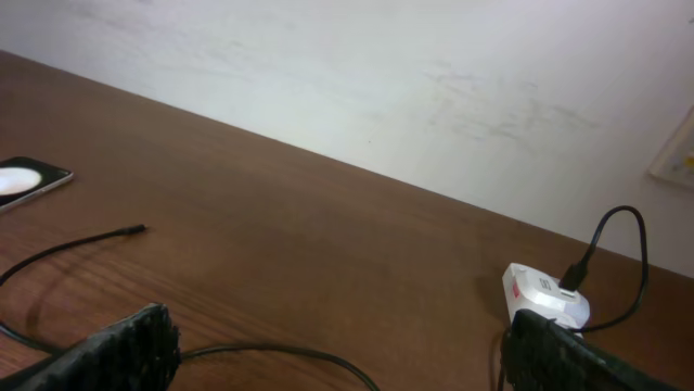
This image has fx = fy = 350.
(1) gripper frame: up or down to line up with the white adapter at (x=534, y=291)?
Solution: down
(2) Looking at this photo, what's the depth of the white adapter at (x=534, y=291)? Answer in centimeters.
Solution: 33.6 centimeters
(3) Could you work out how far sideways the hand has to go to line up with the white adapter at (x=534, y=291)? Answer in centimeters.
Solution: 18.2 centimeters to the right
